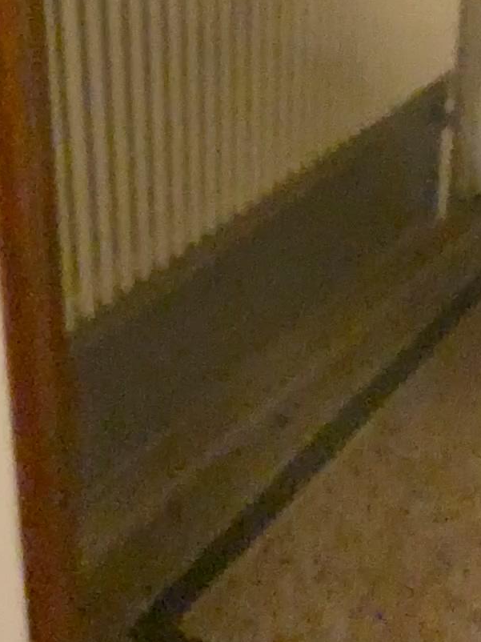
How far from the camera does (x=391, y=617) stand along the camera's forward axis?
79.4 inches

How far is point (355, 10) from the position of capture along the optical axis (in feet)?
8.09

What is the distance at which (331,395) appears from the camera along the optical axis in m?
2.53

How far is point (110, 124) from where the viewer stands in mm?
1848

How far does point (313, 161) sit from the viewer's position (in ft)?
8.33

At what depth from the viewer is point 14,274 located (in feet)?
2.81

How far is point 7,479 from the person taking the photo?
94cm

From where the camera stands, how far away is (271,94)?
7.47 ft

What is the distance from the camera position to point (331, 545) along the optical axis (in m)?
2.16
